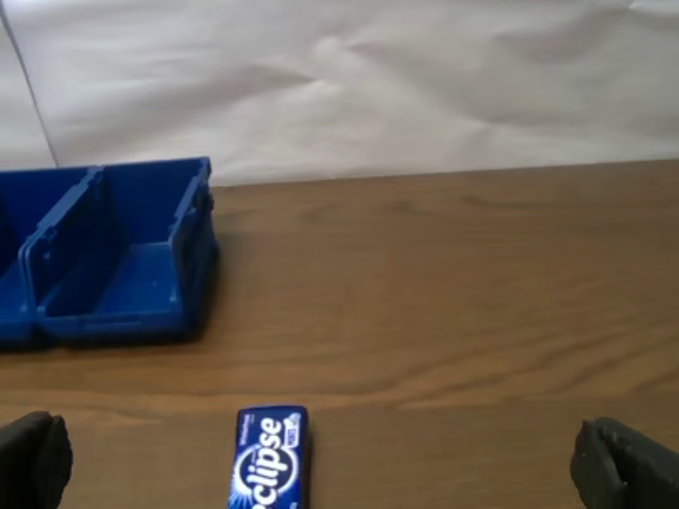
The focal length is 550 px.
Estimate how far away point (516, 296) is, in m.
0.41
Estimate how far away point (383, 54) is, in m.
0.53
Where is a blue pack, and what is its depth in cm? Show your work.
Location: (268, 476)
Edges: (232, 474), (308, 476)
Span in the image = √((308 - 232)² + (476 - 474)²) = 76 px
Real span ≈ 3.7 cm
Distance from the camera = focal length × real span / span in the image = 550 × 3.7 / 76 = 26.8 cm
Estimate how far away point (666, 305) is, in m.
0.39
